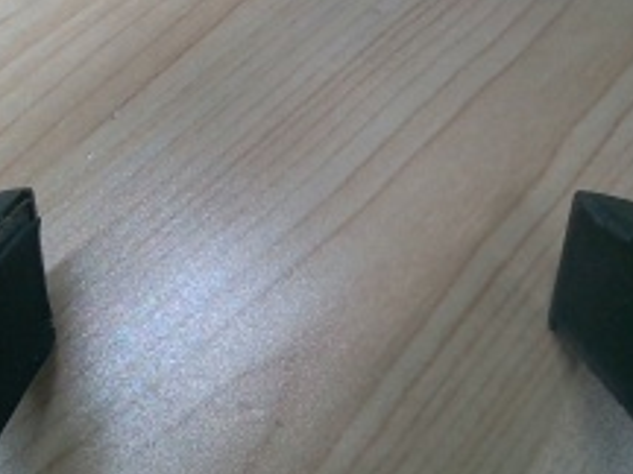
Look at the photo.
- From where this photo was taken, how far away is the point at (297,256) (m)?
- ~0.108 metres.
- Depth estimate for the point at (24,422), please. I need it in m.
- ~0.092 metres.
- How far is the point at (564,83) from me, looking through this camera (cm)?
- ~12.9 centimetres.
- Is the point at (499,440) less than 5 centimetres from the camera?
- Nope.
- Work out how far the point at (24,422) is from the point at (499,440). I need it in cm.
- ~7.2 centimetres.
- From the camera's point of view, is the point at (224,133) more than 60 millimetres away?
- Yep.
